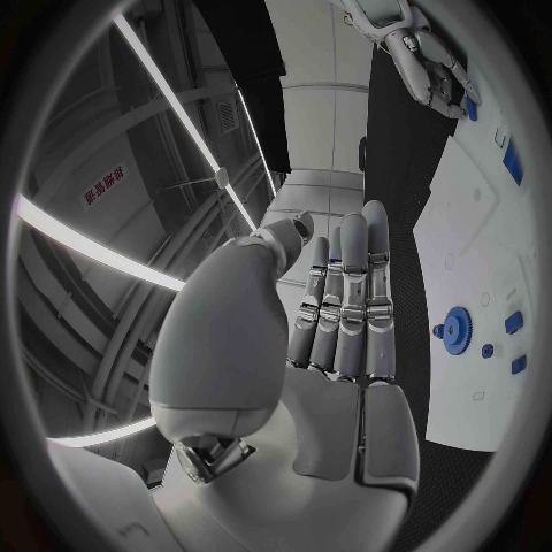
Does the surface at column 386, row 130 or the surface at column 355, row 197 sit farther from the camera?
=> The surface at column 355, row 197
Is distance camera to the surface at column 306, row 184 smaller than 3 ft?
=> No
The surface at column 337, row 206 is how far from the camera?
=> 6 ft
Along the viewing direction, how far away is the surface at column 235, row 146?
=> 12 ft
